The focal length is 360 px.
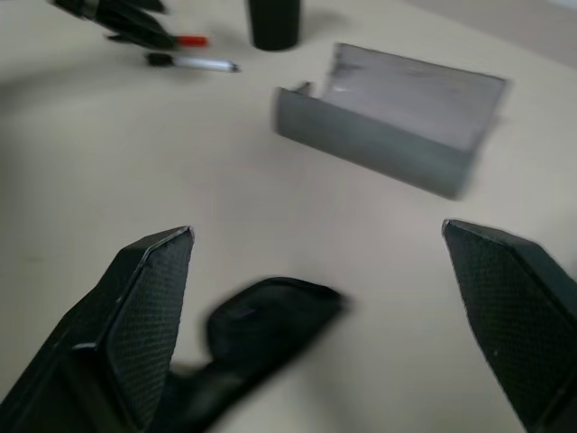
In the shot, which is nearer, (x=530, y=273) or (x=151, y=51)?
(x=530, y=273)

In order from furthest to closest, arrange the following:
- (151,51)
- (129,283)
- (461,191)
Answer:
1. (151,51)
2. (461,191)
3. (129,283)

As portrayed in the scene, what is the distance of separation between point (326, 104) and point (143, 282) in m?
0.225

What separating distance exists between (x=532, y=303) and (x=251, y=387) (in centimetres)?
12.8

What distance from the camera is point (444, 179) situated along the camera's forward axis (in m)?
0.246

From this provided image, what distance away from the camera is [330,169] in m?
0.265

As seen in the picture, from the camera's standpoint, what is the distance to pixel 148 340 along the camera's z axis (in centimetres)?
6.9

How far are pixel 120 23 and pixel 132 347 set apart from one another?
0.362 m

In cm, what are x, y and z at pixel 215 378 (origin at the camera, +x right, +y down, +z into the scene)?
(-3.2, 7.4, 16.3)

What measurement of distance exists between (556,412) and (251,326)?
5.28 inches

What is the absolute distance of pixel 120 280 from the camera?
66mm

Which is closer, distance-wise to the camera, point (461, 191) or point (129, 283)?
point (129, 283)

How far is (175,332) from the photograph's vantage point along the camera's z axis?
0.276 ft

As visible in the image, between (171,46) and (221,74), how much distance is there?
0.191ft

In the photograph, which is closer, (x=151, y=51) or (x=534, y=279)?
(x=534, y=279)

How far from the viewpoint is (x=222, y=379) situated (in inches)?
6.38

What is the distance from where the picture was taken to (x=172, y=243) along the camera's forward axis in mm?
85

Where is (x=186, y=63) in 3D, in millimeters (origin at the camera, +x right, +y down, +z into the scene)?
(-109, -169, 393)

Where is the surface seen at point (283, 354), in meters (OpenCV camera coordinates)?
(0.000, 0.065, 0.168)

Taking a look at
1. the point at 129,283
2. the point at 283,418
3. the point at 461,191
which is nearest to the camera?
the point at 129,283

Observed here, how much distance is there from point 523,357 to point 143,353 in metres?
0.072

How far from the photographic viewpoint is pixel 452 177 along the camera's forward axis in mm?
243

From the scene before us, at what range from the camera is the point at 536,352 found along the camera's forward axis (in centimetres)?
6.4
